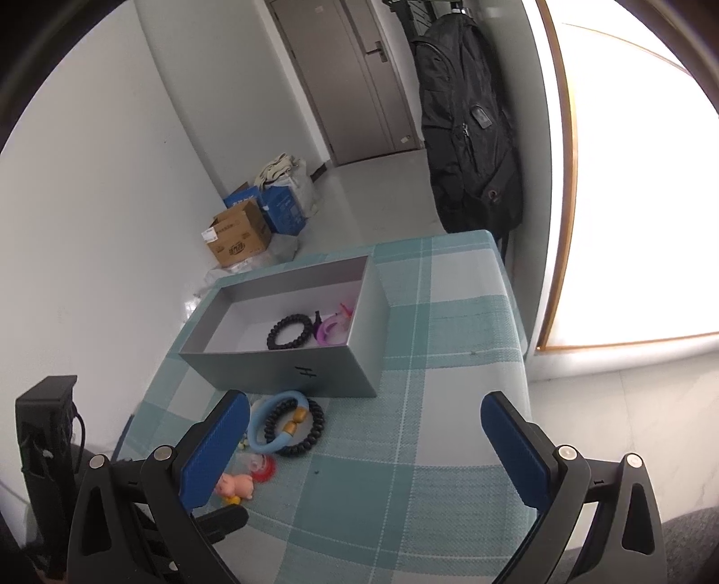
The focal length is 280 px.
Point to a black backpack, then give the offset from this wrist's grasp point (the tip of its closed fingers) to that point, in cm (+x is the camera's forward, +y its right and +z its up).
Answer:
(472, 135), offset (20.6, 15.9, 30.4)

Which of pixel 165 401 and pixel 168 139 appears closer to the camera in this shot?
pixel 165 401

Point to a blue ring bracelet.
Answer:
(274,422)

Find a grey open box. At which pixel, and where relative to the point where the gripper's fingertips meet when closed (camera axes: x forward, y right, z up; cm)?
(288, 369), offset (6.0, -5.7, -0.4)

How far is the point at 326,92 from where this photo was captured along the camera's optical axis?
6.040ft

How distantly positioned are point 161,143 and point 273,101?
3.806ft

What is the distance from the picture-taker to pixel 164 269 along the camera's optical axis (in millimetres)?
947

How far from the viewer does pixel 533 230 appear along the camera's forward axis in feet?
1.26

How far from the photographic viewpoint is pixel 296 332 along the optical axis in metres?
0.28

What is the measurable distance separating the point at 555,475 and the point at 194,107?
5.792 ft

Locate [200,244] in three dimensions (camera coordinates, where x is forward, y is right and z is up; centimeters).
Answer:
(113.1, -79.6, 32.8)

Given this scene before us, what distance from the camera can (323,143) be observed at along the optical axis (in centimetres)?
221.7

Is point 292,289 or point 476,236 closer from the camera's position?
point 292,289

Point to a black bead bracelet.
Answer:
(290,331)

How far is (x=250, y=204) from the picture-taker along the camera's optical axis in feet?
3.70

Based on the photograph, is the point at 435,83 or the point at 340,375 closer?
the point at 340,375

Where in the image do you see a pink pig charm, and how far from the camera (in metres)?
(236,488), 0.157 metres

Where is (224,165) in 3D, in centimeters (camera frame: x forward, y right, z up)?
(126.1, -80.5, 82.9)

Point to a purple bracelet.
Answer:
(327, 327)

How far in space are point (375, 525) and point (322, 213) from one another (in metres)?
1.67

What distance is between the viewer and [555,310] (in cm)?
39.2

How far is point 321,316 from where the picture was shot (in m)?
0.28

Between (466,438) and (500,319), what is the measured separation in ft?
0.34
